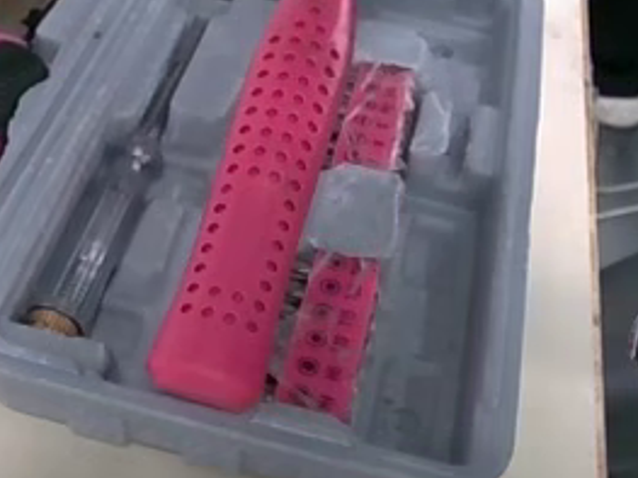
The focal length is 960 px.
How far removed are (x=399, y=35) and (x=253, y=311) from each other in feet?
0.44

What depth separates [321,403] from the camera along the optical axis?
20.4cm

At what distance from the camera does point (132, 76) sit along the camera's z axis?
10.47 inches

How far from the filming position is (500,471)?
19.7cm

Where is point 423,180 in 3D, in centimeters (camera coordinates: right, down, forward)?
(2.8, -1.6, 26.4)

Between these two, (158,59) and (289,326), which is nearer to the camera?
(289,326)

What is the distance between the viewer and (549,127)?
30.4 cm

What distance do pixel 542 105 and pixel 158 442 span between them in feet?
0.57

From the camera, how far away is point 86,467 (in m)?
0.20

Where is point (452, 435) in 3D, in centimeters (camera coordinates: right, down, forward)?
(2.9, 4.3, 21.2)

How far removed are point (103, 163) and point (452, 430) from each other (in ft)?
0.36

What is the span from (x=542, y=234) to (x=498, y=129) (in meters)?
0.03

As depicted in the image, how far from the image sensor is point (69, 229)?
0.746ft

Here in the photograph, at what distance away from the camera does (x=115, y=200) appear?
23.9cm

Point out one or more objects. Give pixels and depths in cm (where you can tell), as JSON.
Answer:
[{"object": "clear-handled screwdriver", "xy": [120, 188]}, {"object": "hammer", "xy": [258, 188], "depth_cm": 20.8}]

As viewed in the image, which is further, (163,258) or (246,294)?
(163,258)

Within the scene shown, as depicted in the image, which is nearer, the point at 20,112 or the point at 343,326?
the point at 343,326

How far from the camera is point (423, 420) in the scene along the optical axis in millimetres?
213
